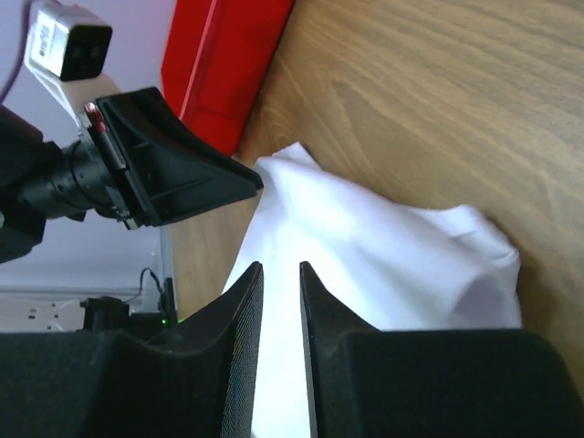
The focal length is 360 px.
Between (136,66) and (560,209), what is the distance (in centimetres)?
65.2

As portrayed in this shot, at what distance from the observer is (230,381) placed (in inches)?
3.33

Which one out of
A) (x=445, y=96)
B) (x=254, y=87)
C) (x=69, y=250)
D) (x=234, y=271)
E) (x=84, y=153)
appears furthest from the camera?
(x=69, y=250)

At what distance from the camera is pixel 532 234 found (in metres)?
0.14

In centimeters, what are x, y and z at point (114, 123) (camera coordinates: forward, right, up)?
(25.0, -12.7, 6.8)

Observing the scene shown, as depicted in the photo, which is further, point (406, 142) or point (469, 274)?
point (406, 142)

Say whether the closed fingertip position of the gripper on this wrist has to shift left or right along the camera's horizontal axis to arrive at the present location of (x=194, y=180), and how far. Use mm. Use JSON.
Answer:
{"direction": "left", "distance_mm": 69}

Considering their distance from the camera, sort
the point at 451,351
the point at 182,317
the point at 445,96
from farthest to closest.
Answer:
the point at 182,317, the point at 445,96, the point at 451,351

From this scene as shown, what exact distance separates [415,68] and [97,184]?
24.3cm

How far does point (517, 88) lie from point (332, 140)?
136 mm

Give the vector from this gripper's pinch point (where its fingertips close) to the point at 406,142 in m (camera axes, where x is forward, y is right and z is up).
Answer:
(0.057, 0.071, 0.065)

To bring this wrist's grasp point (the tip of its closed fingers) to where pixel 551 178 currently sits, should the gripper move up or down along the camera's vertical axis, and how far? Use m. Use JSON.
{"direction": "up", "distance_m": 0.036}

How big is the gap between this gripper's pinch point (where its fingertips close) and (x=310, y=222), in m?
0.09

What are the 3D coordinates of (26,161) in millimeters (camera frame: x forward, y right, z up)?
(272, -206, 46)

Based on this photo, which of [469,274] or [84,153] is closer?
[469,274]

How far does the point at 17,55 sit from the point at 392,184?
2.075 ft

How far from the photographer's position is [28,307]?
1.624 feet

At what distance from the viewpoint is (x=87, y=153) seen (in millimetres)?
273

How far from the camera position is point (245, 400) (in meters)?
0.11

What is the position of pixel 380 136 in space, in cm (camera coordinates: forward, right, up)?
(22.6, 5.4, 5.3)

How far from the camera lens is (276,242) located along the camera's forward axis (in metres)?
0.29

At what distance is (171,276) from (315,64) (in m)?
0.51

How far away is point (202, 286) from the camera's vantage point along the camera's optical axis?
50.1 centimetres

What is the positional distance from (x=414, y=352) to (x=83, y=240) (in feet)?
2.99

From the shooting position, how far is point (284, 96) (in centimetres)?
35.4

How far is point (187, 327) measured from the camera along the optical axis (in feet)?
0.27
